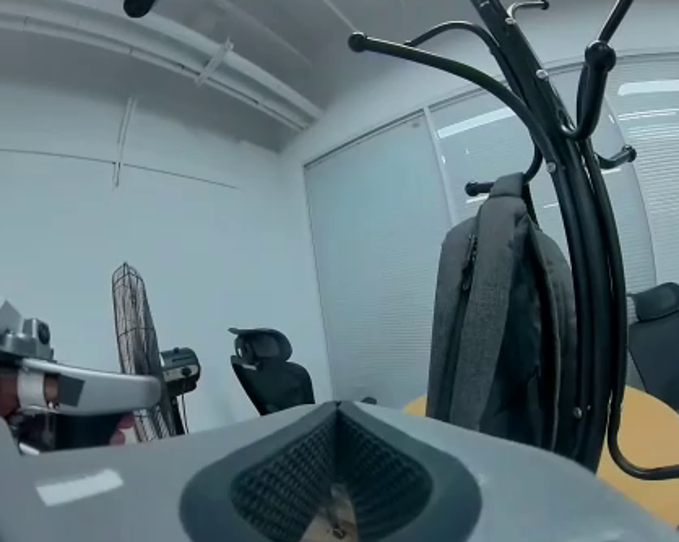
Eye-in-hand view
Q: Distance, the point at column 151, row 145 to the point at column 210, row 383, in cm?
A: About 159.0 cm
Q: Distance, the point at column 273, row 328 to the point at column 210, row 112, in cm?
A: About 181.3 cm
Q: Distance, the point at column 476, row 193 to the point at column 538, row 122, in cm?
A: About 12.6 cm
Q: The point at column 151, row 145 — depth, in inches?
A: About 50.7 in
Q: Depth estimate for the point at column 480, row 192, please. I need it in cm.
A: About 29.9 cm
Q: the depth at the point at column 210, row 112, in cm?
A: About 168.9 cm
